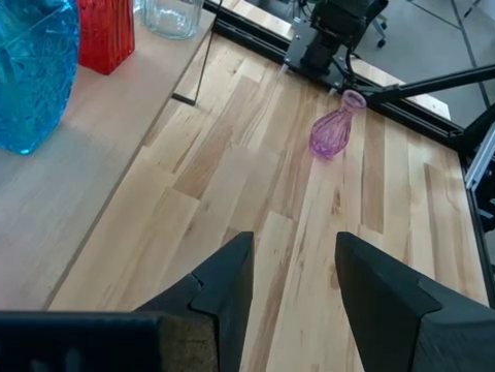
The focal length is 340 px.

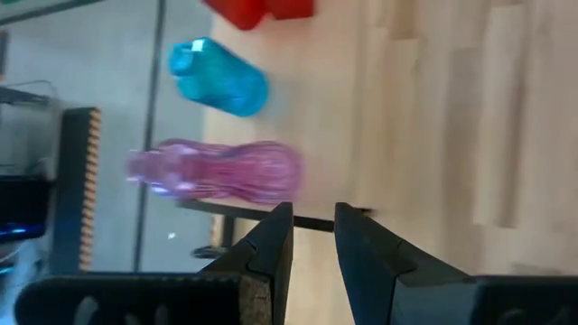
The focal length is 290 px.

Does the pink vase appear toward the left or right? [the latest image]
Left.
